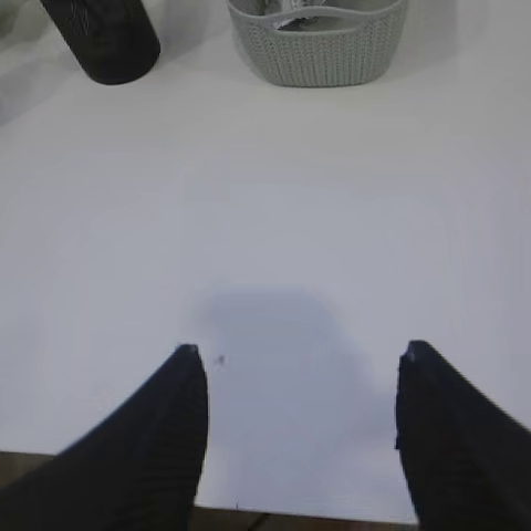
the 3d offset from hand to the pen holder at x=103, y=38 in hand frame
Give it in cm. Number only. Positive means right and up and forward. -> [-16.3, 4.0, 41.7]
